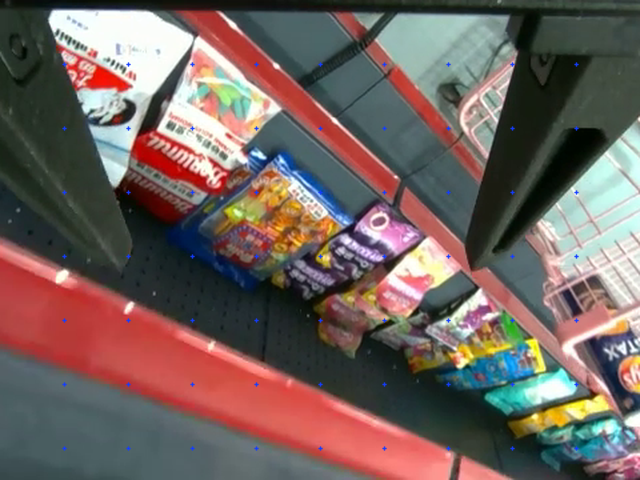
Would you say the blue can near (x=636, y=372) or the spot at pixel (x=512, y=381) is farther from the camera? The spot at pixel (x=512, y=381)
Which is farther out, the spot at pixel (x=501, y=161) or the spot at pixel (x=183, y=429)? The spot at pixel (x=183, y=429)
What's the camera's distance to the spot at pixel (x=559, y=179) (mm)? ~89mm
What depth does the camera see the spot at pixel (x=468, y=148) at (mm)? ~1117mm
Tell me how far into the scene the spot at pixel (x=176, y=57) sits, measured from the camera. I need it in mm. ~513mm
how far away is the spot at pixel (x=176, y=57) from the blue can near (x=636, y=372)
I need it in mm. ~687mm
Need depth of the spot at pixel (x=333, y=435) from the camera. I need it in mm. ~303mm
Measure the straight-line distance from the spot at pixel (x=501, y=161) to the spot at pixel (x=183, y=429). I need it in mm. ~245mm
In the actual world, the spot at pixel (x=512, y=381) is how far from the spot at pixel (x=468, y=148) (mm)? ~617mm
